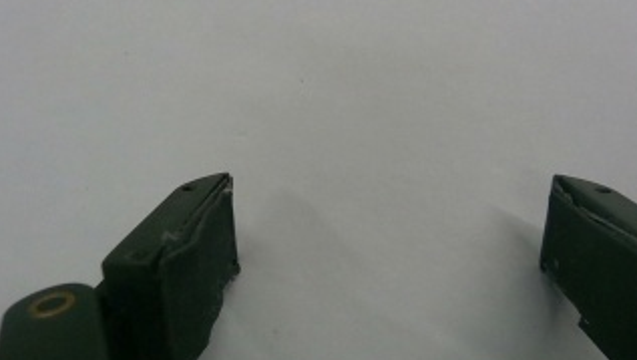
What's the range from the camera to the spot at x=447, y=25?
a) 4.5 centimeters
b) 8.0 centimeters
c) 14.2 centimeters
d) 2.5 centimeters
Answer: c) 14.2 centimeters
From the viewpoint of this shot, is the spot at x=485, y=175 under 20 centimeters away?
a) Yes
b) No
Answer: a) Yes
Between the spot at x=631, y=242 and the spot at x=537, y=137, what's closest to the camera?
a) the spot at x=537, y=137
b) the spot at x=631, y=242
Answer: b) the spot at x=631, y=242
